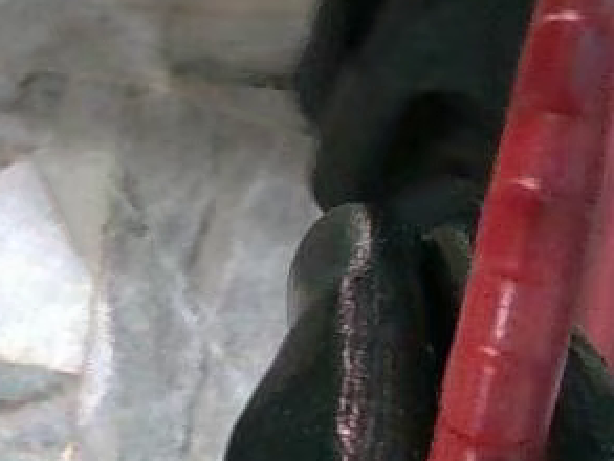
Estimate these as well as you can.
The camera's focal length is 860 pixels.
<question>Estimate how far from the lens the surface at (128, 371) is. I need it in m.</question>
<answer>around 0.827 m</answer>
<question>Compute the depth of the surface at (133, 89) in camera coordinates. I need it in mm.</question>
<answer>around 924 mm</answer>
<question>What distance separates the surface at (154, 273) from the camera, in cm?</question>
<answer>around 85.7 cm</answer>
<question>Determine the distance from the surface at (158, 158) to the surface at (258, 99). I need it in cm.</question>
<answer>around 12.3 cm</answer>
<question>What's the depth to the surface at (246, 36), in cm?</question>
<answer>around 93.2 cm</answer>
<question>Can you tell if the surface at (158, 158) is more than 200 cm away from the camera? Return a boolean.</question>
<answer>false</answer>
